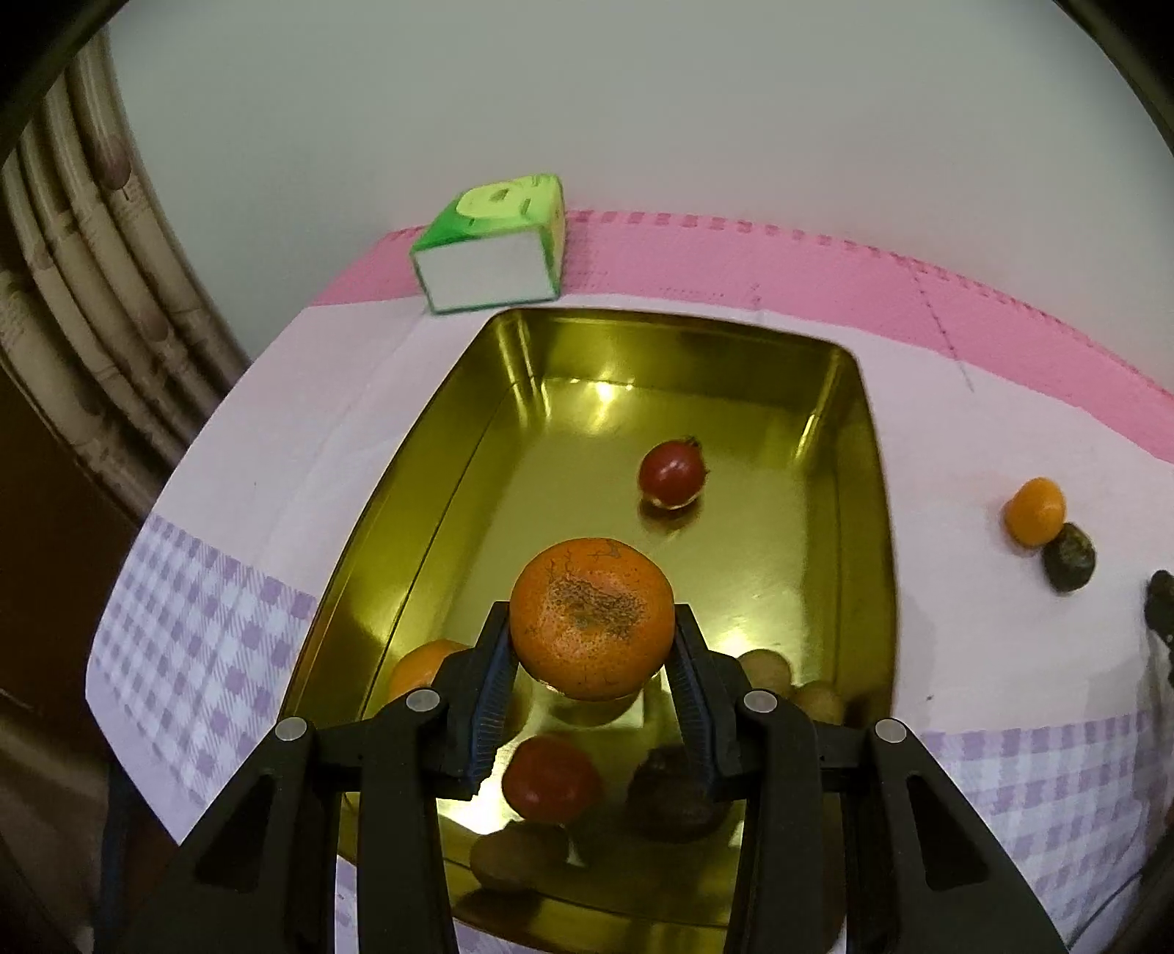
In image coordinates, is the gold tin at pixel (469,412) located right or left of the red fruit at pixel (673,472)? left
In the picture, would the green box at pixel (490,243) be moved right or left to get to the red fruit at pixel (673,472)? right
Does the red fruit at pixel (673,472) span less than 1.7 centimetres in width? No.
